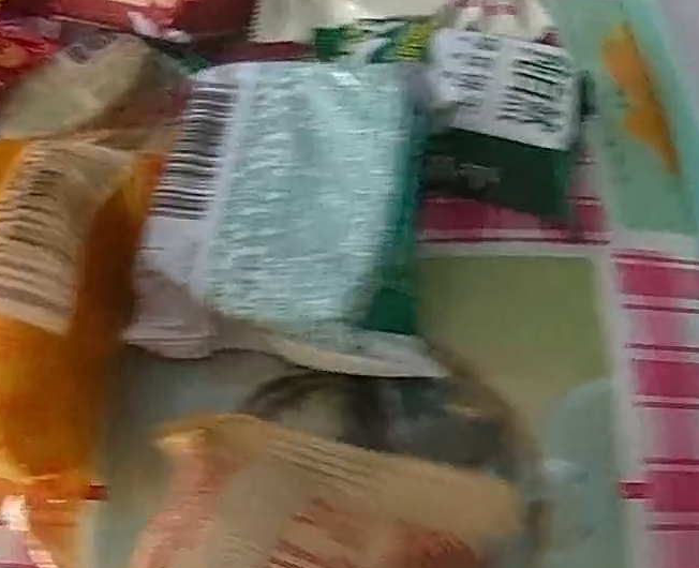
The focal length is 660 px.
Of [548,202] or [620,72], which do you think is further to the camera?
[620,72]

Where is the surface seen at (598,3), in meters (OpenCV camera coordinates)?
(0.087, -0.108, 0.214)

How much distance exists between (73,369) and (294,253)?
5.1cm

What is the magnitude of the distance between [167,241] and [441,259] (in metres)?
0.06

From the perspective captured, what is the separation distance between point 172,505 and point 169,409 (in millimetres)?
47

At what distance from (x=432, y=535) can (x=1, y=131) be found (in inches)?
6.69

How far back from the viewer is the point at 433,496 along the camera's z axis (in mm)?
103

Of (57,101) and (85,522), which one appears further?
(57,101)

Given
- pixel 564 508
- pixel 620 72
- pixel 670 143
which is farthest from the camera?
pixel 620 72

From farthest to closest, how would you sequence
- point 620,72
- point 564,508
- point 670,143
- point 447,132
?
point 620,72 → point 670,143 → point 447,132 → point 564,508

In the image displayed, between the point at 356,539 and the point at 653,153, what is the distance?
0.14m

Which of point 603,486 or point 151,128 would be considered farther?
point 151,128

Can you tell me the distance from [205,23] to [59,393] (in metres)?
0.13

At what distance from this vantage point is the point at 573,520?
11.9 cm

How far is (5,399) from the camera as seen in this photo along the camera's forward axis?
0.11 m

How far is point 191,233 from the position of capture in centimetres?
13.2

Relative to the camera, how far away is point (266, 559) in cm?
9.0

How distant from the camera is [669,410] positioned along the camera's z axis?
0.13 meters

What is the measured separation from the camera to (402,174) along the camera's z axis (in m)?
0.13

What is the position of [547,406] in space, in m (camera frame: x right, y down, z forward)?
(0.042, 0.025, 0.133)

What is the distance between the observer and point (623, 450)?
0.13 metres

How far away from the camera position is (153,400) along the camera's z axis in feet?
0.48

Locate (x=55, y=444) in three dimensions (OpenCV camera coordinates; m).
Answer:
(-0.060, 0.030, 0.121)
